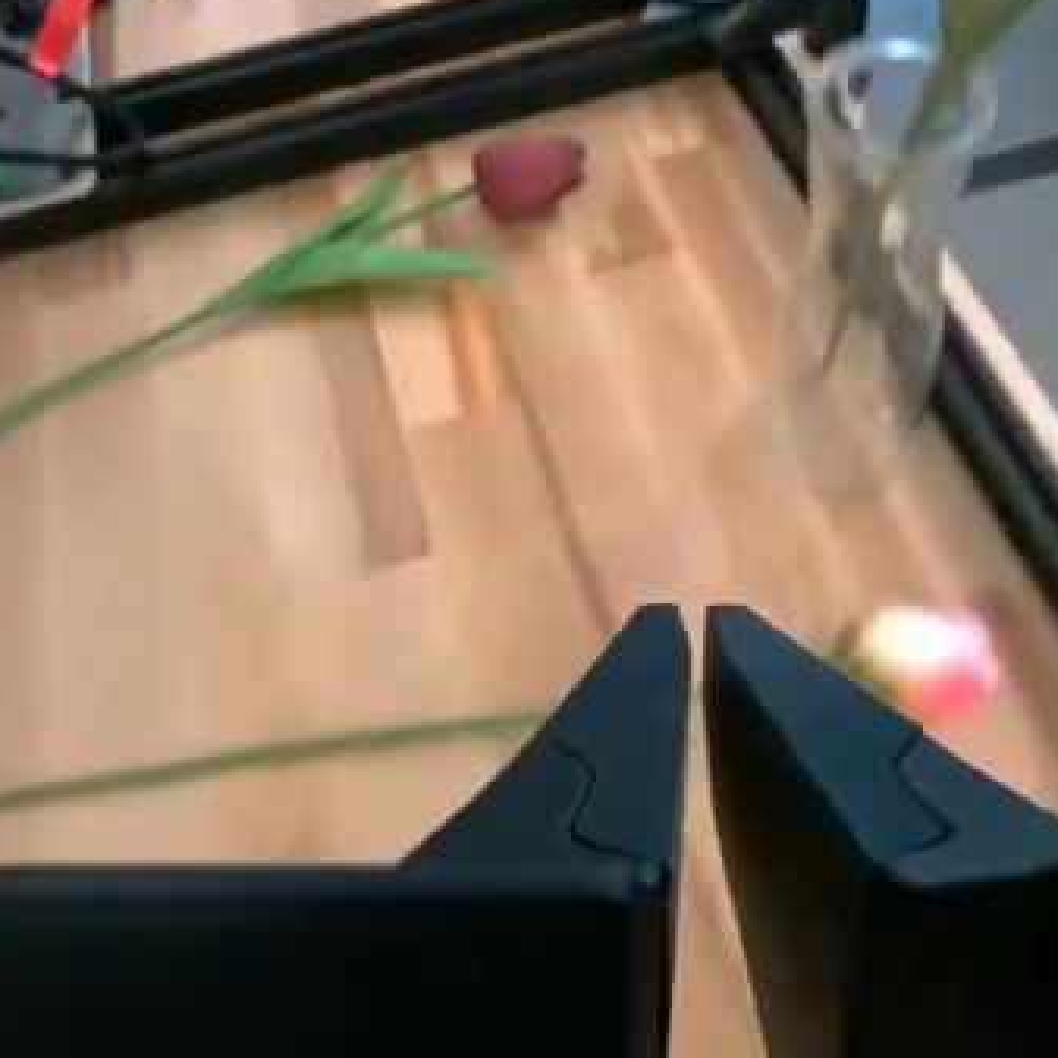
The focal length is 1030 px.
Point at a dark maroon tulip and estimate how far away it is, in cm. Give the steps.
Position in the image: (535, 164)
Opposite edges: (475, 188), (583, 166)
Span in the image = sqrt((583 - 475)**2 + (188 - 166)**2) = 110 px
Physical span ~ 4.7 cm
Distance from the camera = focal length * physical span / span in the image = 1030 * 4.7 / 110 = 44.0 cm
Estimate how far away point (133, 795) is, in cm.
32.1
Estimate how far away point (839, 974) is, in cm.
6.6
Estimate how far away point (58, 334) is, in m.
0.426
